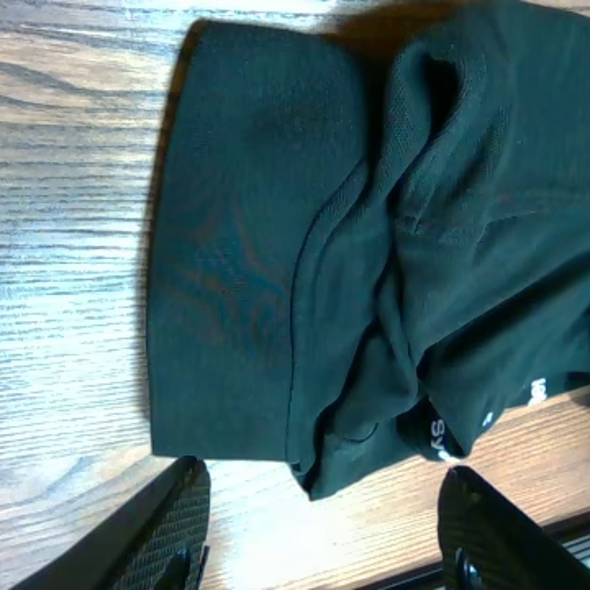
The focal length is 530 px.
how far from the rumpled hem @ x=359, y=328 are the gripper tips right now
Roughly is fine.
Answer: 5 inches.
